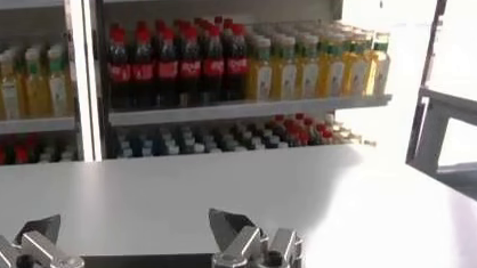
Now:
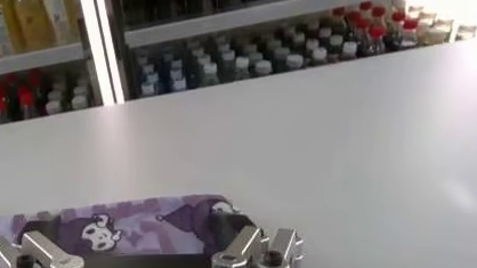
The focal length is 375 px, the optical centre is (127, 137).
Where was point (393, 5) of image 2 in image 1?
[322, 118]
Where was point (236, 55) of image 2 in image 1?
[196, 141]
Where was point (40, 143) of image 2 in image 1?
[42, 178]
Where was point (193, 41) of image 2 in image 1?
[164, 127]
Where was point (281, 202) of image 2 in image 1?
[175, 217]
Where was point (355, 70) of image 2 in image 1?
[246, 156]
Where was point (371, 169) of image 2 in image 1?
[228, 206]
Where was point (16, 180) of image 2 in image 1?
[26, 196]
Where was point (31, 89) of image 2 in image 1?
[26, 149]
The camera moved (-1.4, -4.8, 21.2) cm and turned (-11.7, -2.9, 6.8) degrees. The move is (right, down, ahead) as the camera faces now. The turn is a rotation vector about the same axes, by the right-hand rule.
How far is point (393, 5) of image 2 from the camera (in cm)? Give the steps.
Same point in image 1: (322, 118)
Lens distortion: small
With the camera's turn undone = (322, 118) rotated by (11.7, 2.9, -6.8) degrees = (346, 12)
Disparity in x = 346 - 393 = -47 px
Pixels from centre = 346 - 127 = 219 px
Depth = (focal length * move right - pixels from centre * move ahead) / disparity = (375 * (-1.4) - 219 * 21.2) / (-47) = (-525 - 4642.8) / (-47) = -5167.8 / (-47) = 110.0 cm
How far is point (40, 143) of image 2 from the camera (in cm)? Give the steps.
Same point in image 1: (42, 178)
Lens distortion: small
With the camera's turn undone = (42, 178) rotated by (11.7, 2.9, -6.8) degrees = (63, 110)
Disparity in y = 110 - 143 = -33 px
Pixels from centre = 110 - 137 = -27 px
Depth = (focal length * move down - pixels from centre * move ahead) / disparity = (375 * (-4.8) - (-27) * 21.2) / (-33) = (-1800 - (-572.4)) / (-33) = -1227.6 / (-33) = 37.2 cm
